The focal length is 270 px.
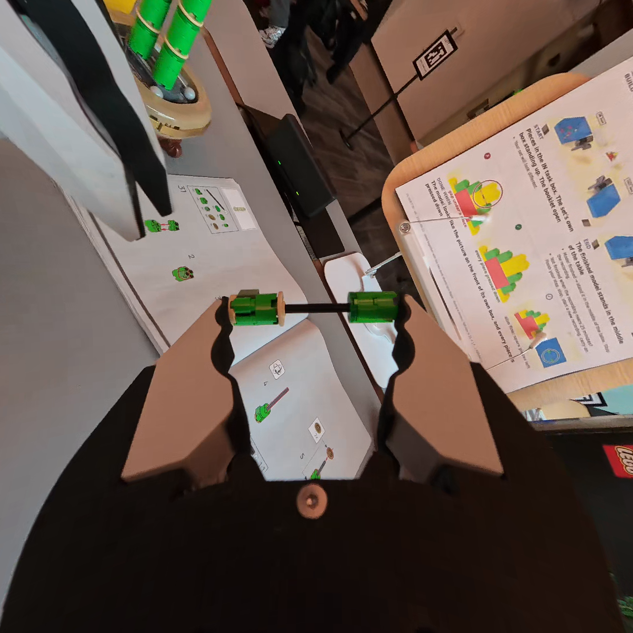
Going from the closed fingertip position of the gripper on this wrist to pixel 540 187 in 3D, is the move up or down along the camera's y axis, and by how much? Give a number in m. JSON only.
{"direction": "up", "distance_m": 0.127}

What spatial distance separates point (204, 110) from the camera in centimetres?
25.5

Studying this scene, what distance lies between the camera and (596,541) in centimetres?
4.8

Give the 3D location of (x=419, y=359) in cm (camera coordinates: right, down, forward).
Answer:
(3.4, 1.4, 8.9)

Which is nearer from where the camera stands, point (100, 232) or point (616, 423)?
point (100, 232)

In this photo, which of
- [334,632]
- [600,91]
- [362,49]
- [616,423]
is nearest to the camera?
[334,632]

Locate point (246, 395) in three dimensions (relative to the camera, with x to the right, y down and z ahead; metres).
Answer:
(-0.064, 0.073, 0.244)

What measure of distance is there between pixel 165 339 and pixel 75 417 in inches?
2.74

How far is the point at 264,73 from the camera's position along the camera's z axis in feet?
1.568

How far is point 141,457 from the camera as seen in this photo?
6.1cm

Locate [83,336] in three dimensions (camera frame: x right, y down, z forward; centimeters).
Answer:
(-15.5, 1.3, 17.6)

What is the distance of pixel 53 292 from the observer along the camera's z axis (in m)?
0.172

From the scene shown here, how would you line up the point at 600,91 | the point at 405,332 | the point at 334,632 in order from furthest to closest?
the point at 600,91 > the point at 405,332 > the point at 334,632

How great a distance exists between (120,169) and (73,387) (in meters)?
0.145

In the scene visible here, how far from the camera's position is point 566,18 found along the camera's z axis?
167.20 inches

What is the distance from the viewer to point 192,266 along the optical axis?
9.82 inches

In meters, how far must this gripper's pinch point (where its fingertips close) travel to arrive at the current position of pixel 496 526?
0.121

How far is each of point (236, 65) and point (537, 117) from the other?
0.427 meters

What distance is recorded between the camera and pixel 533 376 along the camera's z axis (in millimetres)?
317

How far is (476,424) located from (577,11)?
752.3 centimetres

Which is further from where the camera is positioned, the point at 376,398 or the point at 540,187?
the point at 376,398

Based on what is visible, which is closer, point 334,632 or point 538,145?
point 334,632

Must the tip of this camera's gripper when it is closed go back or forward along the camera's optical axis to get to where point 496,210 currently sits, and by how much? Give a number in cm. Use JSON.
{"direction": "forward", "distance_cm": 14.9}

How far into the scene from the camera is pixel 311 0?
1657mm

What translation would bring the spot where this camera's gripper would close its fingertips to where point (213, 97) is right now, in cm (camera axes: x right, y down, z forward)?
(-13.5, -27.8, 19.9)

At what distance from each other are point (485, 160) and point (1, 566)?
0.480 m

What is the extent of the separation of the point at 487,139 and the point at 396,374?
0.341 metres
